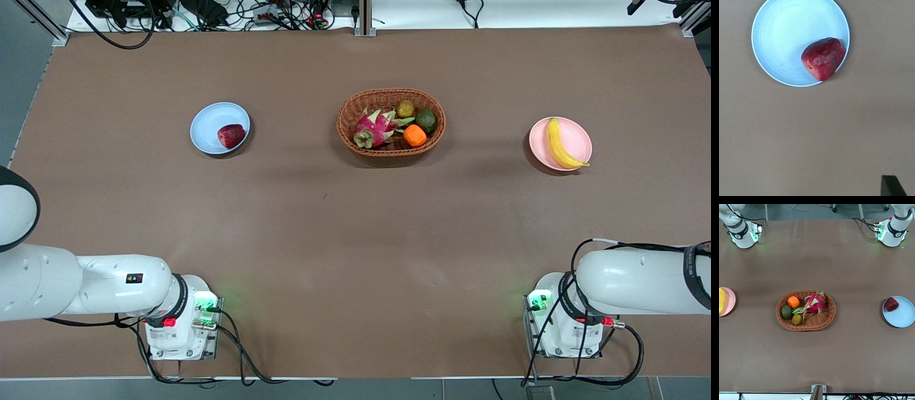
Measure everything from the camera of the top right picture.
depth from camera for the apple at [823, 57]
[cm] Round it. 56 cm
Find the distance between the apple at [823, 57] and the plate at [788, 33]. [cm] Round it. 10 cm
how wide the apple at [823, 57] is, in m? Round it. 0.09 m
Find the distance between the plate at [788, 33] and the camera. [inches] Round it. 24 in
